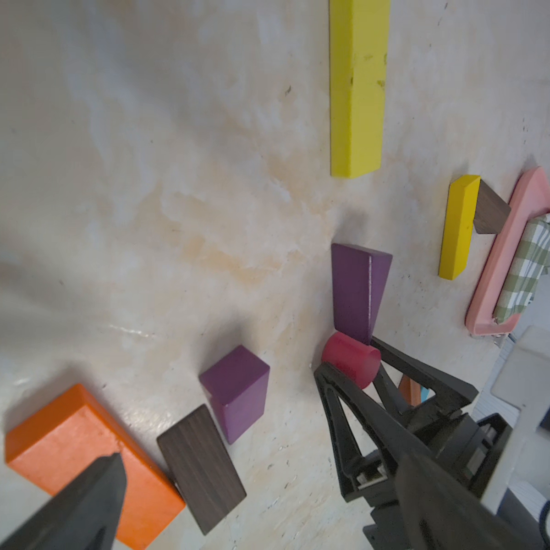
Prompt: Would a gripper starting at the right edge of the image have more or less risk of hitting the orange bar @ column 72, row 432 than one at the left edge?
Response: less

Prompt: Suppose a leash fixed at the camera lets a toy go as far as the pink cylinder @ column 347, row 354 at most. Could the toy get to the orange bar?
Response: yes

Prompt: Which side, right or left, should the arm veer to avoid clipping the orange bar?
Response: right

Prompt: For a loop over y counting up from 0 in top-left-origin pixel coordinates, which is reached first, the pink cylinder @ column 347, row 354 or the small purple block @ column 359, row 266?
Response: the small purple block

